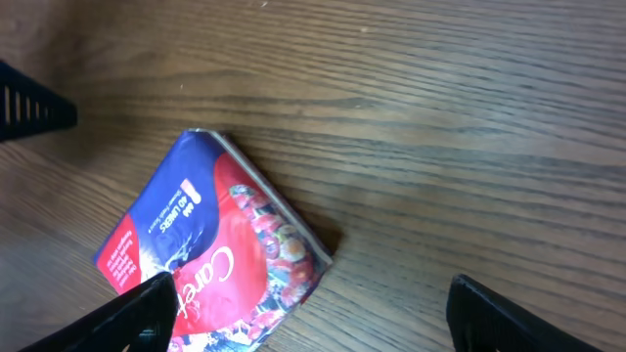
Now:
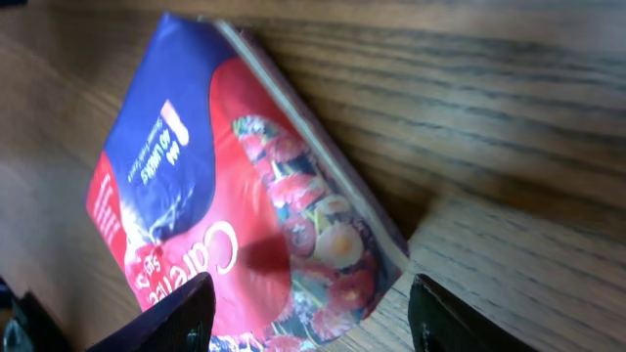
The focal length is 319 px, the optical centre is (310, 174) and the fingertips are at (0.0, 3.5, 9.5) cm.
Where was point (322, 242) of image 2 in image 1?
[283, 248]
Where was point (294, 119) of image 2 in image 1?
[261, 185]
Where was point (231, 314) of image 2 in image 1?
[228, 308]
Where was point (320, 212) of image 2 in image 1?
[281, 233]
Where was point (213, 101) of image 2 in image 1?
[216, 177]
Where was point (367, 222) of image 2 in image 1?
[306, 238]
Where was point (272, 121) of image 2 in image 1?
[250, 187]
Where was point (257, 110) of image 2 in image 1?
[241, 181]
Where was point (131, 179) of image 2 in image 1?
[151, 231]
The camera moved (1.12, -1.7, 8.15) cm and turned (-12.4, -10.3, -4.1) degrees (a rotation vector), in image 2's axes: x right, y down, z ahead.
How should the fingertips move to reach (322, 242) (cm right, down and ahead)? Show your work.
Match in image 1: (283, 248)
Lens distortion: small
Corrected for the turn = (283, 248) rotated by (12.4, 10.3, 4.1) degrees = (338, 178)
Shift in y = 178 - 242 = -64 px
Pixels from centre = 178 - 174 = 4 px
Depth = (focal length * move down - pixels from centre * move ahead) / shift = (319 * (-1.7) - 4 * 8.15) / (-64) = (-542.3 - 32.6) / (-64) = -574.9 / (-64) = 9.0 cm
Right of the camera = (x - centre x) * depth / focal length = (322 - 310) * 9.0 / 319 = 0.3 cm
Down from the camera = (y - centre y) * depth / focal length = (242 - 174) * 9.0 / 319 = 1.9 cm
From the fingertips = (right, down, depth) - fingertips = (0.3, 1.9, 9.0) - (0.0, 3.5, 9.5) = (0.3, -1.6, -0.5) cm
Between the fingers? maybe
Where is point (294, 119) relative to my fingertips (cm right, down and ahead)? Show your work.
Match in image 1: (261, 185)
Lens distortion: small
Corrected for the turn = (261, 185) rotated by (12.4, 10.3, 4.1) degrees = (320, 114)
Shift in x = 320 - 294 = 26 px
Pixels from centre = 320 - 310 = 10 px
Depth = (focal length * move right - pixels from centre * move ahead) / shift = (319 * 1.12 - 10 * 8.15) / 26 = (357.28 - 81.5) / 26 = 275.78 / 26 = 10.6 cm
Right of the camera = (x - centre x) * depth / focal length = (294 - 310) * 10.6 / 319 = -0.5 cm
Down from the camera = (y - centre y) * depth / focal length = (119 - 174) * 10.6 / 319 = -1.8 cm
From the fingertips = (right, down, depth) - fingertips = (-0.5, -1.8, 10.6) - (0.0, 3.5, 9.5) = (-0.5, -5.3, 1.1) cm
Between the fingers? no
